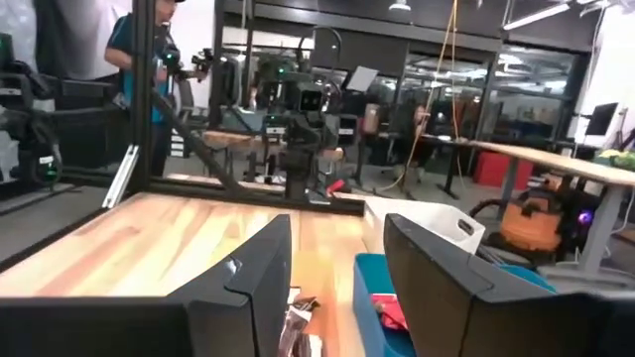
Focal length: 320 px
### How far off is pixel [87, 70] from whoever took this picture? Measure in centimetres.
305.8 cm.

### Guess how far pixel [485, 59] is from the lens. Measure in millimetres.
3944 mm.

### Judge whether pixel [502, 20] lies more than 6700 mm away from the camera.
No.

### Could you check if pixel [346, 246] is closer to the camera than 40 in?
Yes.

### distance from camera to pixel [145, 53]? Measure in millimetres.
673 mm.

